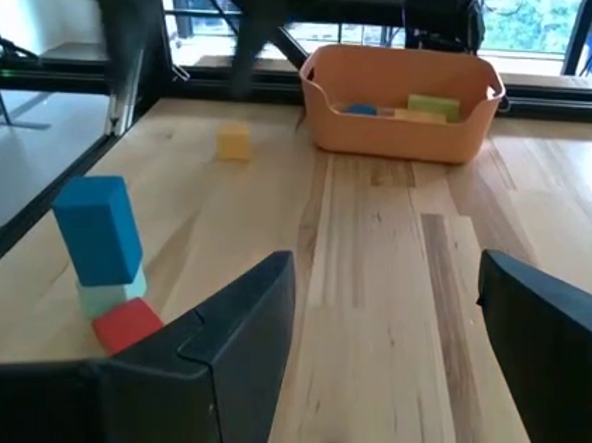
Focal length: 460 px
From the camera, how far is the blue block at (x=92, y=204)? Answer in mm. Around 243 millimetres
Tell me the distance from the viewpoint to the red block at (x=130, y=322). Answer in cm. Around 27.2 centimetres
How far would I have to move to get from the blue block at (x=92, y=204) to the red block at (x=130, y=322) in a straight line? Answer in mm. Around 77 millimetres
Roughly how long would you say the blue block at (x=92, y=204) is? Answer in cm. Around 6.6 centimetres
